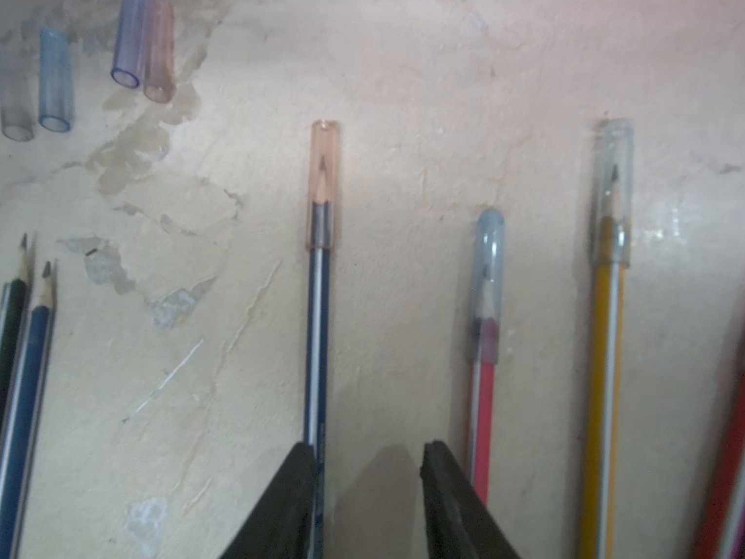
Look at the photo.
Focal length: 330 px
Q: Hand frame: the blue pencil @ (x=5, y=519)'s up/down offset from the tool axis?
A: down by 3.8 centimeters
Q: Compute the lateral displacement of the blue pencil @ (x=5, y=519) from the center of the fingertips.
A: left by 13.3 centimeters
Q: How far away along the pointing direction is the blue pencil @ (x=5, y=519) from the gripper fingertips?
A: 0.7 centimeters
